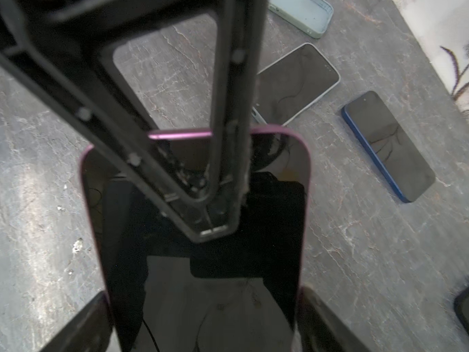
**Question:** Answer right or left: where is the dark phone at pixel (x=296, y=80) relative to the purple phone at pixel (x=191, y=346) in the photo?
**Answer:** right

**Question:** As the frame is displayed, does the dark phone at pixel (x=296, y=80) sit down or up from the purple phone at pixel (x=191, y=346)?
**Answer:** up

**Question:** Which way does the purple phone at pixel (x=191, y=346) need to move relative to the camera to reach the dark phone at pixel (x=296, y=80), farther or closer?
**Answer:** farther

